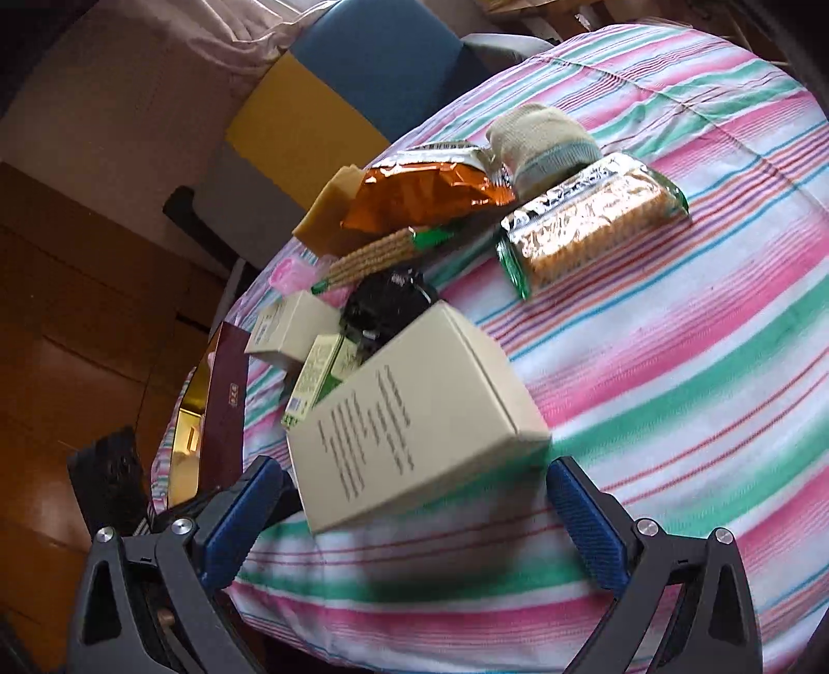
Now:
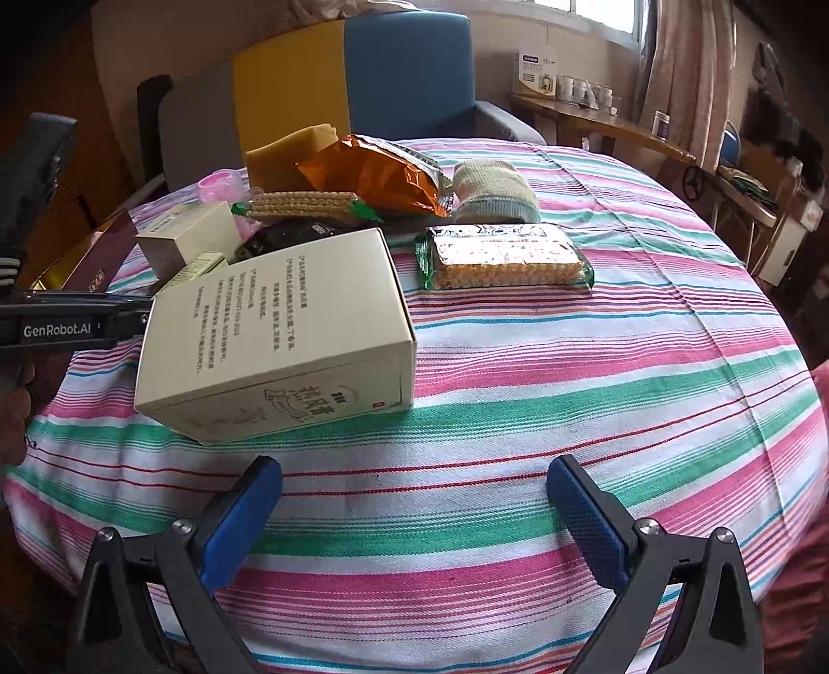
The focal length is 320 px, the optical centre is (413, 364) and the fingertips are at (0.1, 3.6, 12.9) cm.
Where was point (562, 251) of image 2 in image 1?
[639, 184]
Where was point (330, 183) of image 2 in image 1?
[382, 220]
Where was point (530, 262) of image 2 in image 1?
[614, 217]
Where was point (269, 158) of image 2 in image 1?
[315, 226]
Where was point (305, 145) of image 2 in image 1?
[338, 200]
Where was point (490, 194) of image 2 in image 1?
[536, 152]
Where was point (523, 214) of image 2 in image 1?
[579, 156]
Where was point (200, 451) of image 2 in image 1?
[382, 526]
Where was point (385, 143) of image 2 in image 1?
[407, 153]
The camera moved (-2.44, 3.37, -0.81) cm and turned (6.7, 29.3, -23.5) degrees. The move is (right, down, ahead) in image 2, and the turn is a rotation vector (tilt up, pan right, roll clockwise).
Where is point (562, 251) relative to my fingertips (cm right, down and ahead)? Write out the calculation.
Match in image 1: (639, 184)
Lens distortion: too large to triangulate
Estimated depth: about 16.7 cm
Right of the camera: about 8.9 cm
Down from the camera: about -6.7 cm
Offset = (right, down, depth) - fingertips = (8.9, -6.7, 16.7) - (0.1, 3.6, 12.9) = (8.8, -10.3, 3.8) cm
Between the fingers? no
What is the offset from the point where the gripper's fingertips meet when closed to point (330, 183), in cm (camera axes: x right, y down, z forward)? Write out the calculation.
Match in image 1: (382, 220)
Lens distortion: too large to triangulate
Estimated depth: about 20.0 cm
Right of the camera: about -6.0 cm
Down from the camera: about -13.1 cm
Offset = (right, down, depth) - fingertips = (-6.0, -13.1, 20.0) - (0.1, 3.6, 12.9) = (-6.1, -16.7, 7.1) cm
Between the fingers? no
